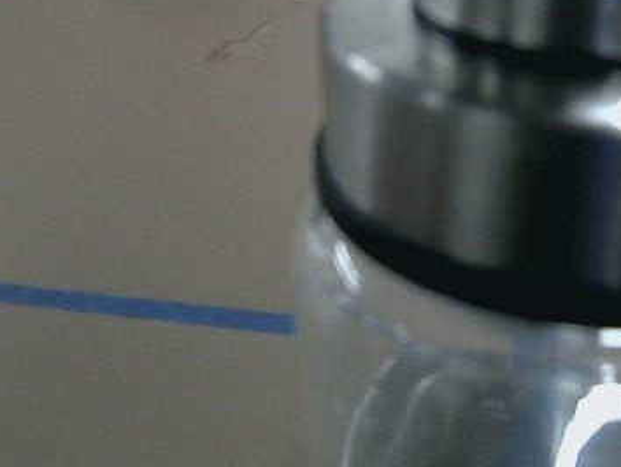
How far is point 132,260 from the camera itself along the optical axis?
1.066 feet

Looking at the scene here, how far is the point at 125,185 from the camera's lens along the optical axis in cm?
37.2

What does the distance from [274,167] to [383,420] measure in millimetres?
162

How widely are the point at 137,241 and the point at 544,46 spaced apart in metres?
0.210

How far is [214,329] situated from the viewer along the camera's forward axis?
28.9 cm

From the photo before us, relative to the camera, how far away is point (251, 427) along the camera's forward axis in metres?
0.252

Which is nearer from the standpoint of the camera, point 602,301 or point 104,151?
point 602,301

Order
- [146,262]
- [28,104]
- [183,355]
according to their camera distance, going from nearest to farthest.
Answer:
[183,355], [146,262], [28,104]

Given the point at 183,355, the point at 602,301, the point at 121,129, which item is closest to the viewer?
the point at 602,301

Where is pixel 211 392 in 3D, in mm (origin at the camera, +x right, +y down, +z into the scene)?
(-31, 50, 265)

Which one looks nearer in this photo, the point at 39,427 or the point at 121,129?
the point at 39,427

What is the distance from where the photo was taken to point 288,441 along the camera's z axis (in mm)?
246

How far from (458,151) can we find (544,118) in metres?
0.021

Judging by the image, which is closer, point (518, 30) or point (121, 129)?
point (518, 30)

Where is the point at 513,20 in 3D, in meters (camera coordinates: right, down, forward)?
(0.043, -0.045, 0.167)

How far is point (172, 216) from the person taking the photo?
1.144ft

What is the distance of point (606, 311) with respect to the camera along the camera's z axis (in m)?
0.195

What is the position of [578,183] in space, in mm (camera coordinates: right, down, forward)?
(59, -11, 174)

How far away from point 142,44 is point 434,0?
0.346 meters

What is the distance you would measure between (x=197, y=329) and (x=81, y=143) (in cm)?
15.7

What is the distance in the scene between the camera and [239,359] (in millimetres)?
276

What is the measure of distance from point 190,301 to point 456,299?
12.8 cm

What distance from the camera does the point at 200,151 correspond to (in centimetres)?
39.2
